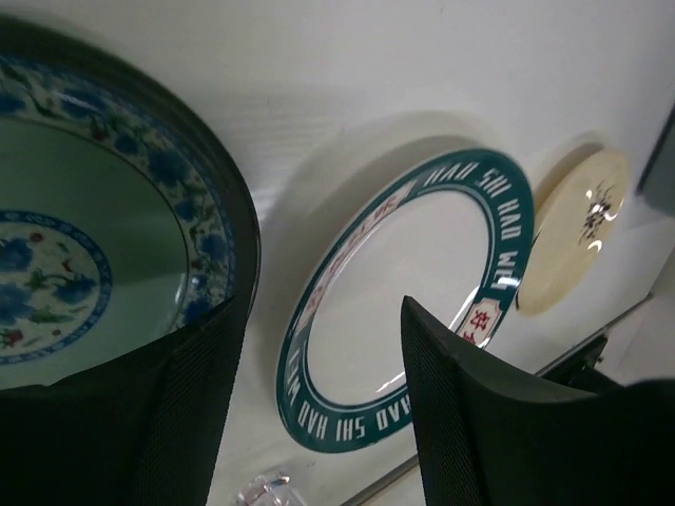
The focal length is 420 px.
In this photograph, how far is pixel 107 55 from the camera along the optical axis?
10.6cm

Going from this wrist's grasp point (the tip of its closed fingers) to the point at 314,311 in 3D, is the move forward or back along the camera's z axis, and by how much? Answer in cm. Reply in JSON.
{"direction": "forward", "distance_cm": 5.8}

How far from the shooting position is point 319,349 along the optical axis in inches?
9.00

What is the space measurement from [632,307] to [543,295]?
1.404 ft

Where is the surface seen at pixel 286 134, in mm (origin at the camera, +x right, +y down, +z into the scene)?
(-20, -47, 158)

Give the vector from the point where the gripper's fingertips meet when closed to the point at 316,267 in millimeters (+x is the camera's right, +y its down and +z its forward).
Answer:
(-2, -12, 20)

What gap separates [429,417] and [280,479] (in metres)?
0.21

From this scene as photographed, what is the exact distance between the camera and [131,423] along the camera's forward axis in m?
0.07

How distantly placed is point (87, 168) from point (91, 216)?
0.02 m

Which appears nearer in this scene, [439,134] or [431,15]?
[431,15]

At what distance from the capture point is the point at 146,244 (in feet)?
0.46

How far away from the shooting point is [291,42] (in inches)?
5.63

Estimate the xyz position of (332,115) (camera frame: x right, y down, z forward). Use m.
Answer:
(-0.002, -0.057, 0.167)

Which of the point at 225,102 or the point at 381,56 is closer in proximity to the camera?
the point at 225,102

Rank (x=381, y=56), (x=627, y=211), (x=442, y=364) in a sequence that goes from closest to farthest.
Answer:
(x=442, y=364) < (x=381, y=56) < (x=627, y=211)

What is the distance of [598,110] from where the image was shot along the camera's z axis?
0.984ft

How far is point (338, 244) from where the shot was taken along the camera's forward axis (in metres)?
0.17

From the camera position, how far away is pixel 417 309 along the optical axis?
12.4cm

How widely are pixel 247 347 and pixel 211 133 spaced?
10.7 cm

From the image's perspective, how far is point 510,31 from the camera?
206mm

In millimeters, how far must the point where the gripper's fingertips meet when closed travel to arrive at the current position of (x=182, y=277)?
53

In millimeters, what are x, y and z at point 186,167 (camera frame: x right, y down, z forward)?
(-48, -29, 132)

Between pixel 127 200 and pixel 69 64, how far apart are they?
42 millimetres

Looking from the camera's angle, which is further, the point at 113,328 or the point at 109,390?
the point at 113,328

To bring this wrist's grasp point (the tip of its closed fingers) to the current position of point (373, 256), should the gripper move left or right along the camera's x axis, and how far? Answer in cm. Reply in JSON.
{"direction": "right", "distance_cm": 2.5}

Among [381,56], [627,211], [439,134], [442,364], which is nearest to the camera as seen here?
[442,364]

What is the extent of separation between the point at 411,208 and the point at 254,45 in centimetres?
11.5
